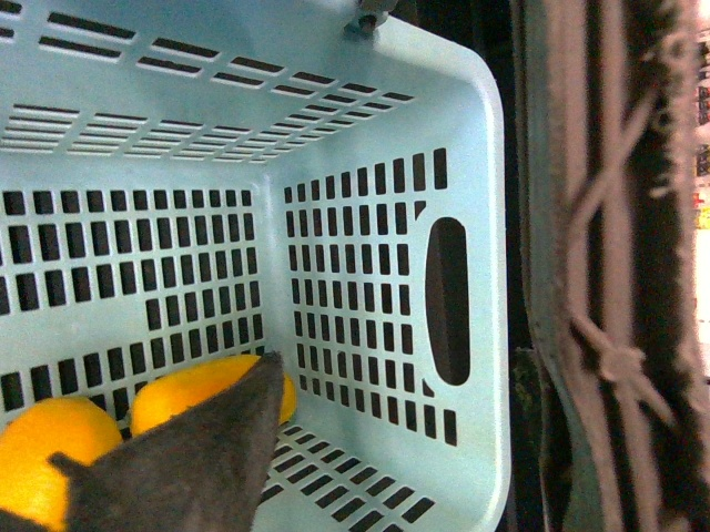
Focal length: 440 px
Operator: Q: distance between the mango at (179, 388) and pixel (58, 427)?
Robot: Estimated: 67 millimeters.
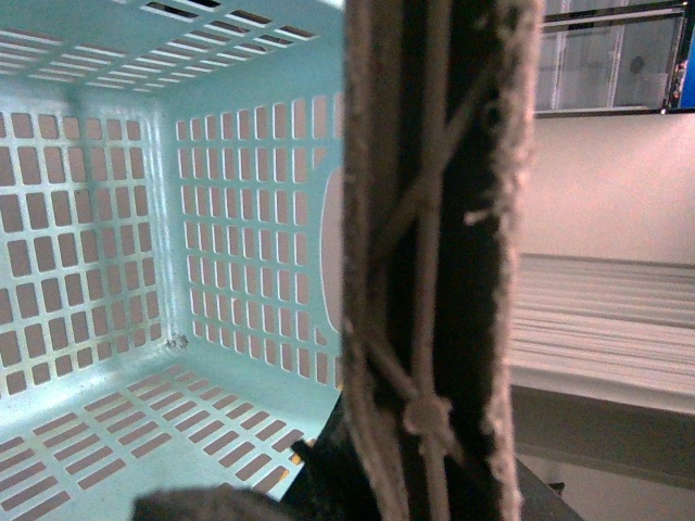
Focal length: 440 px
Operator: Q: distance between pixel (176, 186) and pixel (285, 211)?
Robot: Estimated: 101 millimeters.
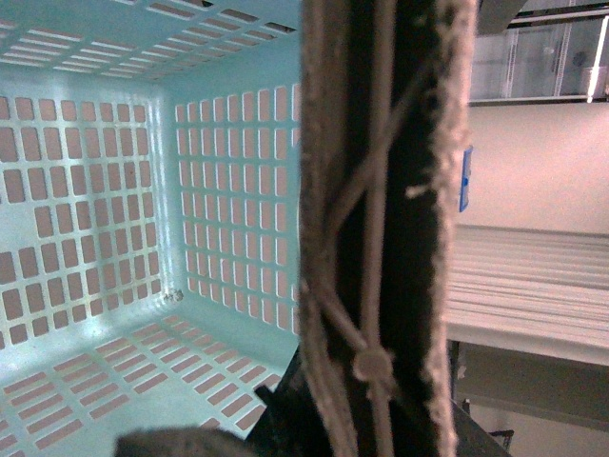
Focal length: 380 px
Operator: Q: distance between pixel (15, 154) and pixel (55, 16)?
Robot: Estimated: 116 millimeters.
